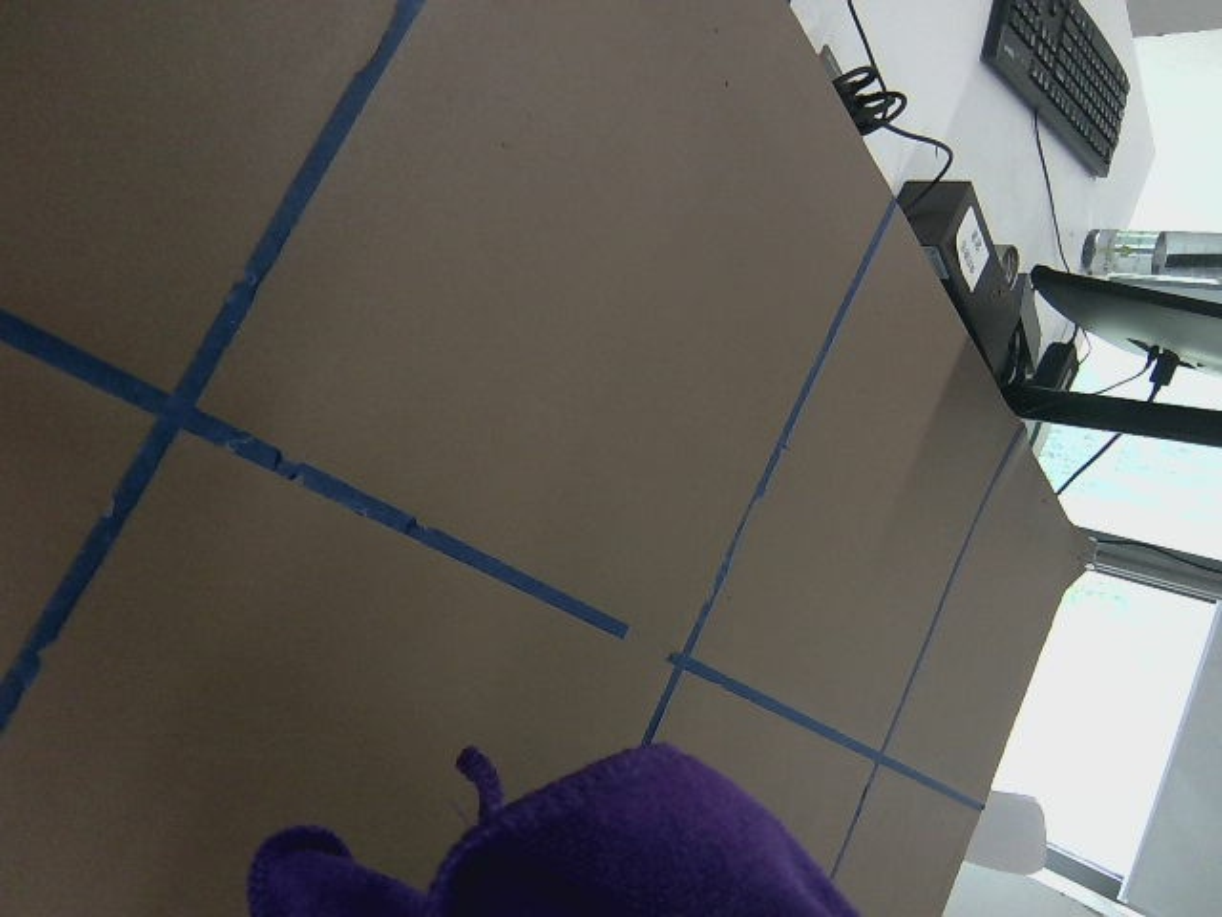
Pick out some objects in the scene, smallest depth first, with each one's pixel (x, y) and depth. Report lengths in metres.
- coiled black cable: [863, 92], 0.761 m
- computer monitor: [1133, 318], 0.856 m
- black box: [949, 224], 0.861 m
- black keyboard: [1051, 52], 1.065 m
- clear plastic bottle: [1104, 251], 1.309 m

